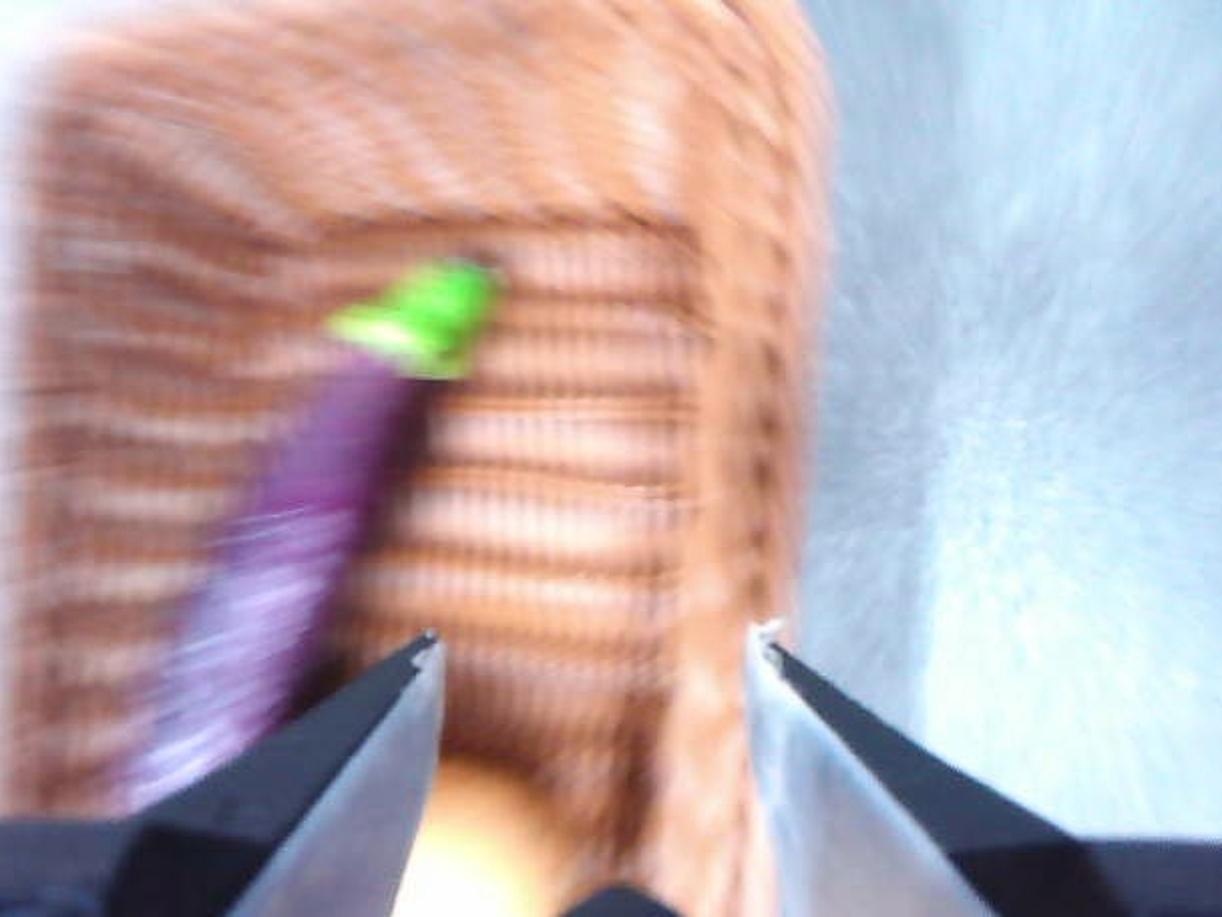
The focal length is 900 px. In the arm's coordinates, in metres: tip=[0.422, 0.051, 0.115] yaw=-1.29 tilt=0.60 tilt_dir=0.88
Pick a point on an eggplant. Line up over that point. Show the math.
Eggplant: at (282, 566)
Spot straight below the gripper: (704, 635)
Gap right in the picture ≈ -0.097 m
Gap up in the picture ≈ 0.013 m
Picture right, in the arm's axes = (cos(yaw), sin(yaw)) = (cos(-1.29), sin(-1.29)) = (0.277, -0.961)
Picture up, in the arm's axes = (-sin(yaw), cos(yaw)) = (0.961, 0.277)
Move = gap right × picture right + gap up × picture up = -0.097 × (0.277, -0.961) + 0.013 × (0.961, 0.277) = (-0.014, 0.097) m
Target = tip + move = (0.422, 0.051) + (-0.014, 0.097) = (0.408, 0.148) m
Length of the move = √((-0.014)² + 0.097²) = 0.098 m
Lined up before the move (within 0.02 m)? 0.098 ≥ 0.02, so no
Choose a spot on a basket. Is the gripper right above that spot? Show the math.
Basket: at (555, 403)
Spot straight below the gripper: (704, 635)
Gap right in the picture ≈ -0.047 m
Gap up in the picture ≈ 0.057 m
Picture right, in the arm's axes = (cos(yaw), sin(yaw)) = (cos(-1.29), sin(-1.29)) = (0.277, -0.961)
Picture up, in the arm's axes = (-sin(yaw), cos(yaw)) = (0.961, 0.277)
Move = gap right × picture right + gap up × picture up = -0.047 × (0.277, -0.961) + 0.057 × (0.961, 0.277) = (0.042, 0.061) m
Target = tip + move = (0.422, 0.051) + (0.042, 0.061) = (0.464, 0.112) m
Length of the move = √(0.042² + 0.061²) = 0.074 m
Lined up (within 0.02 m)? 0.074 ≥ 0.02, so no
